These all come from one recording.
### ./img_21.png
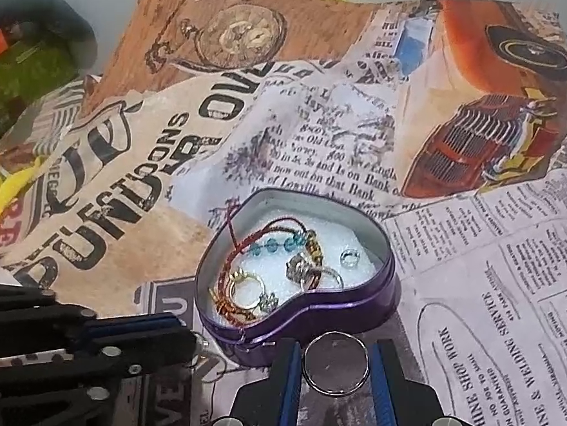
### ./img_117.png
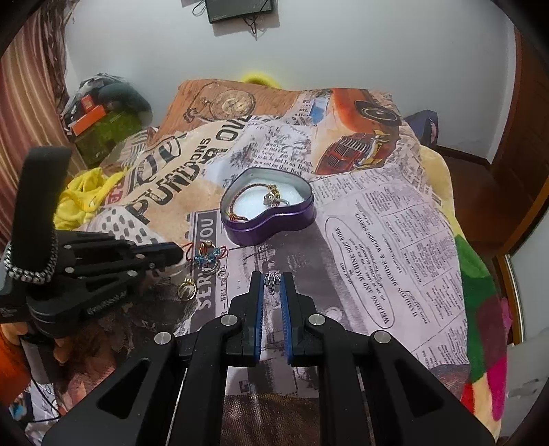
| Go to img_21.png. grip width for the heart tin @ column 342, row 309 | 10.2 centimeters |
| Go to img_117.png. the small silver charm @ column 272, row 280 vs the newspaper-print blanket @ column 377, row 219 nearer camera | the small silver charm |
